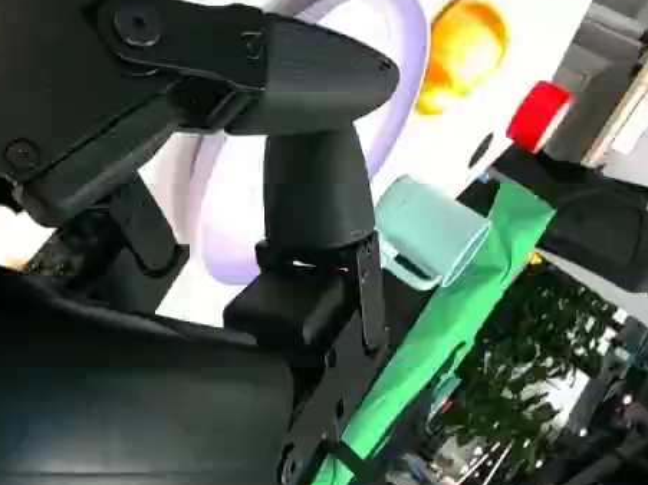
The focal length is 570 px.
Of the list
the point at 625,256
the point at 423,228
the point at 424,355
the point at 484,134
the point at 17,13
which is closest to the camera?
the point at 17,13

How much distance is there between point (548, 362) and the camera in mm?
3985

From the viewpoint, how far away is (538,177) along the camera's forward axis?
1473 mm

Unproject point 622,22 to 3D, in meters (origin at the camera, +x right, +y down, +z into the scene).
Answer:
(1.001, -0.742, 1.894)

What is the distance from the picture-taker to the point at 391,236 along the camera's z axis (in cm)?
54.7

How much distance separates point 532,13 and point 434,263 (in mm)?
278

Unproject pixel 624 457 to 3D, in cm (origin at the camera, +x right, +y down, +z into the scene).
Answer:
(238.8, 171.4, 454.6)

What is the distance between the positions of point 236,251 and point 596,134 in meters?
1.961

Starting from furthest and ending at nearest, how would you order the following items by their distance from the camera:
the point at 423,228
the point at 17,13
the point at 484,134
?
the point at 484,134 → the point at 423,228 → the point at 17,13

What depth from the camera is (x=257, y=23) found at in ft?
0.275

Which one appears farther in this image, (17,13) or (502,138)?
(502,138)

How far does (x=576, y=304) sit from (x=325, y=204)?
4.098m

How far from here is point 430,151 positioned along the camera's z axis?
1.912 feet

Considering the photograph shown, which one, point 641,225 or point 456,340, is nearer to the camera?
point 456,340

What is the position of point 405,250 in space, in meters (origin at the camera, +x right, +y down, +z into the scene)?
(0.078, 0.007, 0.541)

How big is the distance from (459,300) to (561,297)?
3.052 meters

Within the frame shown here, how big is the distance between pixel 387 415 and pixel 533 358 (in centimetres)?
336.8

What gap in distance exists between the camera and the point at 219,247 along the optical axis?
1.041 ft

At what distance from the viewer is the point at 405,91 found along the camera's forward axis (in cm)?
37.8

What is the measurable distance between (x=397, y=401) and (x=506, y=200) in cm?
52.5

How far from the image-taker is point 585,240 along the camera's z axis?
1.411 meters

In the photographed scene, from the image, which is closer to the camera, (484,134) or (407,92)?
(407,92)

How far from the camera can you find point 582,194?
4.761 ft
